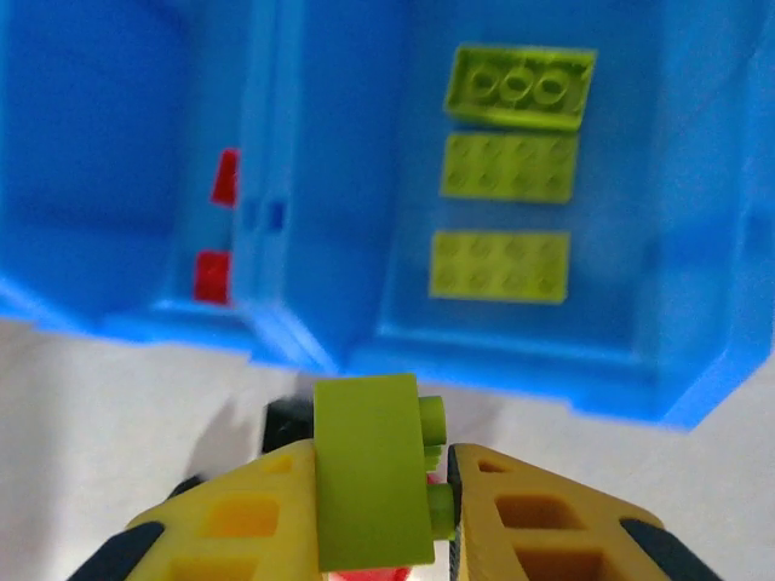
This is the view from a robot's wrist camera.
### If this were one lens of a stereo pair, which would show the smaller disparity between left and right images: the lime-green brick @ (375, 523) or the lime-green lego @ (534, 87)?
the lime-green lego

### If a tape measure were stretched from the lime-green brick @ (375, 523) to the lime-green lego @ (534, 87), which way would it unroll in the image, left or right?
right

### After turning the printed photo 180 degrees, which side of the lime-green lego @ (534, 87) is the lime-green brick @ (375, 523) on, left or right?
right

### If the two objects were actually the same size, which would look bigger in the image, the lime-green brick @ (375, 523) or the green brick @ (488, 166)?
the lime-green brick

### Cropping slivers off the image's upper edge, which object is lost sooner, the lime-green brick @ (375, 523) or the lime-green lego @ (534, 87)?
the lime-green lego

